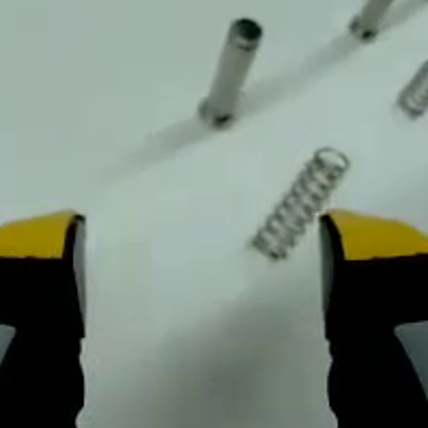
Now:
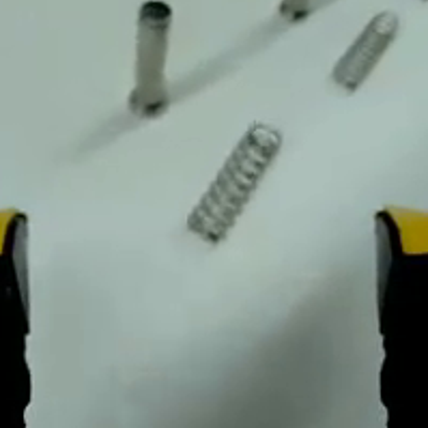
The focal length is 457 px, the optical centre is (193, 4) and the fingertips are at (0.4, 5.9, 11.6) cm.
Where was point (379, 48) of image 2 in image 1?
out of view
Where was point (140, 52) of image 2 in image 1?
[222, 69]
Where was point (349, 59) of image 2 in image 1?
[415, 86]
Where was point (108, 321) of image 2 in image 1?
[166, 330]
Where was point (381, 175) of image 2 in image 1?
out of view
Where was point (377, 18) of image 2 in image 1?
out of view
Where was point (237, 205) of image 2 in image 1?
[301, 226]
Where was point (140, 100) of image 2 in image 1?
[210, 111]
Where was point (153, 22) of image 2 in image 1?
[242, 41]
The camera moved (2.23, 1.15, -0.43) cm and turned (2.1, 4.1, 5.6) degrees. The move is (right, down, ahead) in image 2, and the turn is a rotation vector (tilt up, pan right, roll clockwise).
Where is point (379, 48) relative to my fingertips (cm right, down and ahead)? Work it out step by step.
In image 1: out of view, so can't triangulate
Depth ≈ 23.1 cm
Right of the camera ≈ 10.0 cm
Down from the camera ≈ 2.4 cm
Offset = (right, down, depth) − fingertips = (10.0, 2.4, 23.1) − (0.4, 5.9, 11.6) = (9.6, -3.5, 11.5) cm
Is that point where the fingertips would close? no
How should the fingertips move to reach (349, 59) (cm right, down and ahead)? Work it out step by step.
In image 1: (415, 86)
Lens distortion: too large to triangulate
Depth ≈ 22.1 cm
Right of the camera ≈ 7.9 cm
Down from the camera ≈ 2.8 cm
Offset = (right, down, depth) − fingertips = (7.9, 2.8, 22.1) − (0.4, 5.9, 11.6) = (7.5, -3.1, 10.5) cm
Is that point where the fingertips would close? no
